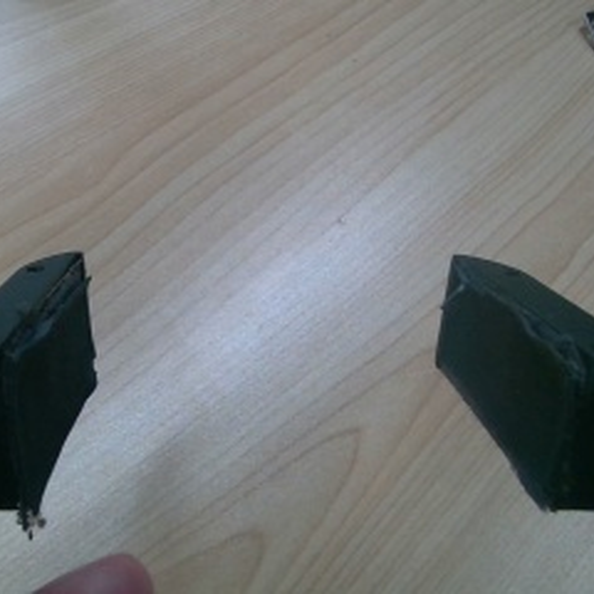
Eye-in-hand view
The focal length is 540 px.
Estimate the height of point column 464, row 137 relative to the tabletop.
approx. 0.0 centimetres
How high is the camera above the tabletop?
approx. 15.2 centimetres
